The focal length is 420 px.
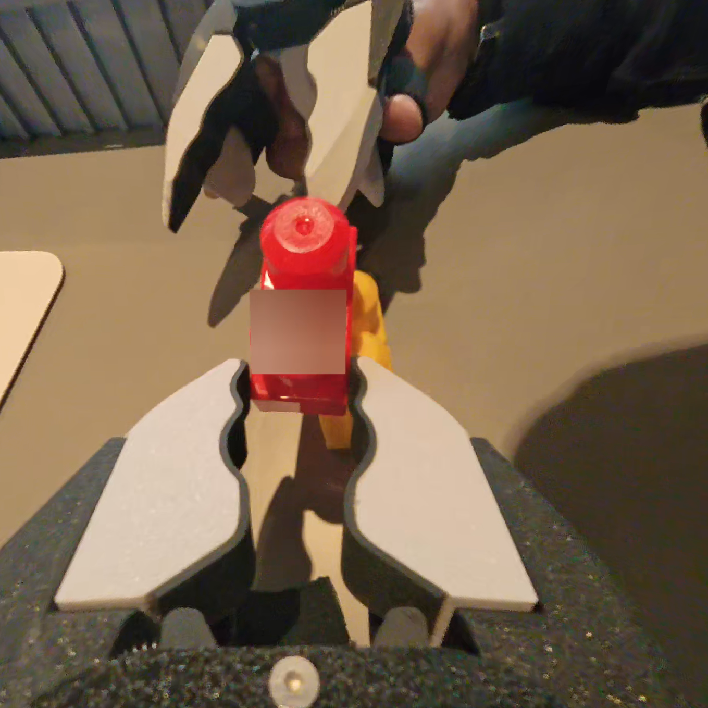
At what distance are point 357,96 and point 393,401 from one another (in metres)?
0.12

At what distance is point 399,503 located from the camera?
8.1 centimetres

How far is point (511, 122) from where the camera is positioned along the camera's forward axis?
1.083ft

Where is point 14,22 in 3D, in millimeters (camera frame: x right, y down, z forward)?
(-244, -234, 297)

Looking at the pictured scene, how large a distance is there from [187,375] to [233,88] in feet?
0.46

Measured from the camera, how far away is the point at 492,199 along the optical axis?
11.34 inches

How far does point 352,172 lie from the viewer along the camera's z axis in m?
0.17

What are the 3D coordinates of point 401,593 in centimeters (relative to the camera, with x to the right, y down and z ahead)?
(0.7, 3.8, 6.4)

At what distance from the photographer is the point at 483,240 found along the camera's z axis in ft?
0.88

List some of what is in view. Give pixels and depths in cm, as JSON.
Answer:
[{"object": "red block", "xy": [305, 247], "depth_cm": 12.4}, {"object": "table", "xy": [556, 252], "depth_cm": 26.1}, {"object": "yellow block", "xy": [370, 327], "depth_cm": 17.2}, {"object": "grey slatted bin", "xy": [14, 35], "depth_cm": 30.4}]

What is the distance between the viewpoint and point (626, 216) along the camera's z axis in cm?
27.4

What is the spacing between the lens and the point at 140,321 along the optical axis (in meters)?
0.25

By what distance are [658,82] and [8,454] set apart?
17.70 inches

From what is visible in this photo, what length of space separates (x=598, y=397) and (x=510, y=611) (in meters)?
0.17

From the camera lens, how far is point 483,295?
0.809 ft
